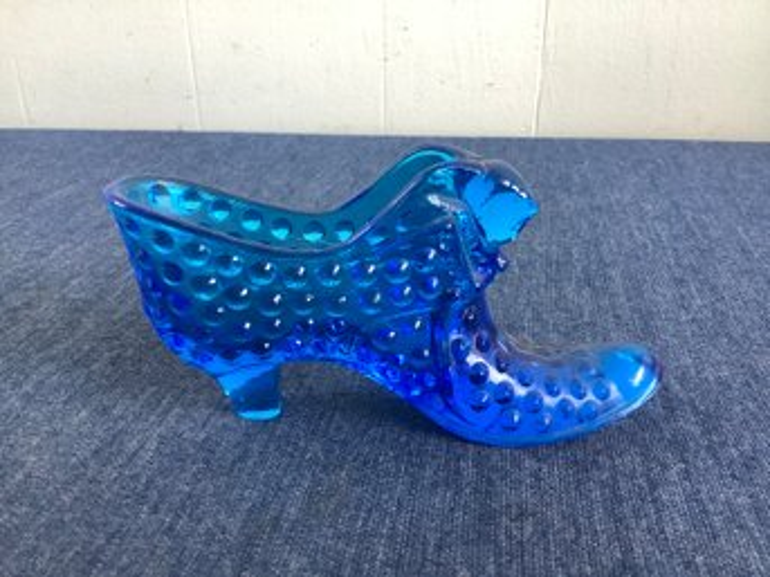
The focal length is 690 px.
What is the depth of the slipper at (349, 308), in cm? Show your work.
Opposite edges: (107, 191), (657, 382)
Real size across the view: about 15.7 cm
Apparent size = sqrt((657 - 107)^2 + (382 - 191)^2) = 582 px
Depth = focal length * real size / apparent size = 690 * 15.7 / 582 = 18.6 cm
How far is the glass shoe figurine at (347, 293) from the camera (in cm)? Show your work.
Opposite edges: (107, 192), (657, 383)
Real size across the view: about 15.7 cm
Apparent size = sqrt((657 - 107)^2 + (383 - 192)^2) = 582 px
Depth = focal length * real size / apparent size = 690 * 15.7 / 582 = 18.6 cm
